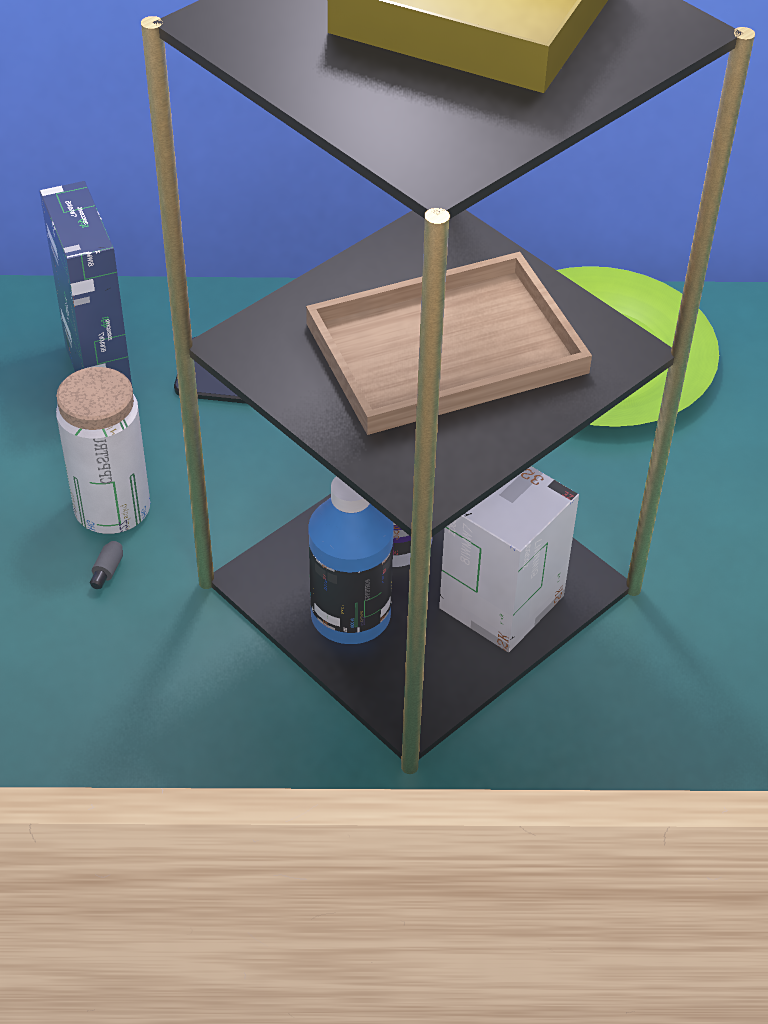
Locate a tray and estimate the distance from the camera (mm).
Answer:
[479, 342], 1216 mm

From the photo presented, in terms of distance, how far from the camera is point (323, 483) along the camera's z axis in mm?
1491

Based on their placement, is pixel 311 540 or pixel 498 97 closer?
pixel 498 97

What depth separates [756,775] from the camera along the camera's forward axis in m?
1.300

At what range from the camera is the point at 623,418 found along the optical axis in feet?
5.013

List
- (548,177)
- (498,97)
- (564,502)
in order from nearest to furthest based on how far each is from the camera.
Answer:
(498,97) → (564,502) → (548,177)

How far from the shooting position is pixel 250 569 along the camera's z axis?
141.6cm

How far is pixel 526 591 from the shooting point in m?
1.324

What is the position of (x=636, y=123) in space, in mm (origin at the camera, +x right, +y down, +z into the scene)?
(270, -415, 1831)

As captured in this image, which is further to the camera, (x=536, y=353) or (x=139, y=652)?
(x=139, y=652)

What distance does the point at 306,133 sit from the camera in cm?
95.6

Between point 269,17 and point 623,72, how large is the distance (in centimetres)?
21.4

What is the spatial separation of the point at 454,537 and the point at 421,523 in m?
0.239

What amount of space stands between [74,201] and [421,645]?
1.753 feet

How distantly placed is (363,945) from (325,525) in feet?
1.461

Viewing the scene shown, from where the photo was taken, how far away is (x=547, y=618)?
1387mm

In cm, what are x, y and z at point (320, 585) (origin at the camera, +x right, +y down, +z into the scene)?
(-4.9, 5.7, 132.7)

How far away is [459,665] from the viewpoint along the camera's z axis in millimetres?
1355
